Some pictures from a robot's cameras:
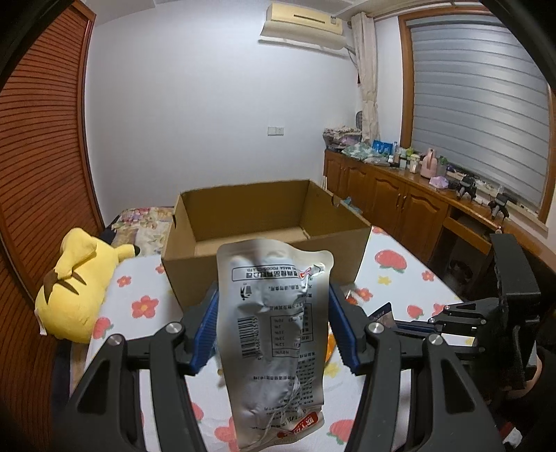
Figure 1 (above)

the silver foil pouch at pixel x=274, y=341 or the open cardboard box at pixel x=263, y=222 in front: The silver foil pouch.
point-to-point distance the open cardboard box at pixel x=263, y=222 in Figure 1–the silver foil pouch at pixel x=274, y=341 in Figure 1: 42.4 cm.
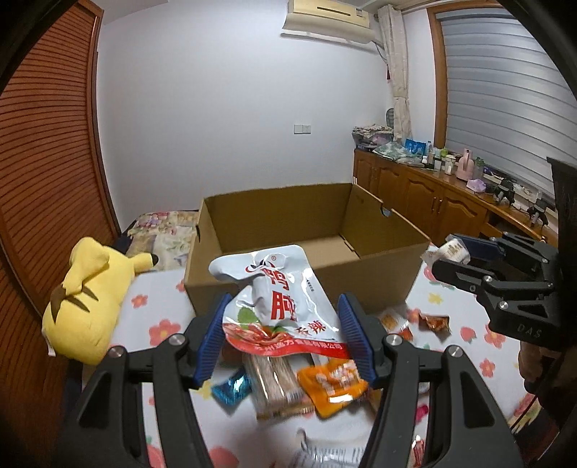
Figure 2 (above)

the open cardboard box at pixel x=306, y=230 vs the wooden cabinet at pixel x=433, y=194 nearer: The open cardboard box.
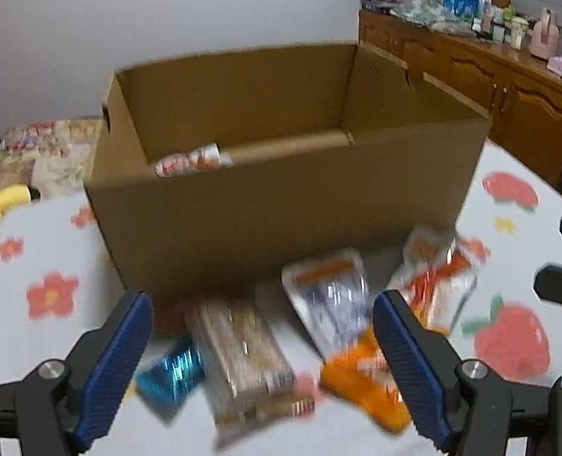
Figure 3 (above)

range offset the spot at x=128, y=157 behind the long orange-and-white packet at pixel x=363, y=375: 10.6 cm.
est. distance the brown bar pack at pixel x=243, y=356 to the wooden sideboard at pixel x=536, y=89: 143.9 cm.
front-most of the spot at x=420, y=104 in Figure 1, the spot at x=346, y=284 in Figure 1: The spot at x=346, y=284 in Figure 1.
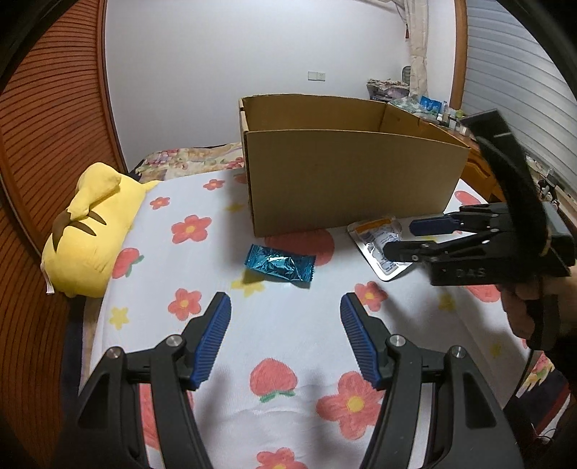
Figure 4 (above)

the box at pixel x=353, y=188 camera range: 22.5 cm.
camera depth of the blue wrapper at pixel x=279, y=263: 20.9 cm.
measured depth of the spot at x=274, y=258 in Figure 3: 27.0 cm.
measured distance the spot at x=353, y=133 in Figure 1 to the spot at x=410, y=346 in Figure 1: 225.8 cm.
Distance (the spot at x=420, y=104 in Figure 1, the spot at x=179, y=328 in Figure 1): 218.8 cm.
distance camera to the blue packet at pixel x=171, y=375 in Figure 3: 21.2 cm.
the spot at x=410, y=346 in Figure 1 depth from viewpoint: 6.4 cm.
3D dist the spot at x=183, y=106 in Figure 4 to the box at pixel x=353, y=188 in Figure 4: 197.4 cm.
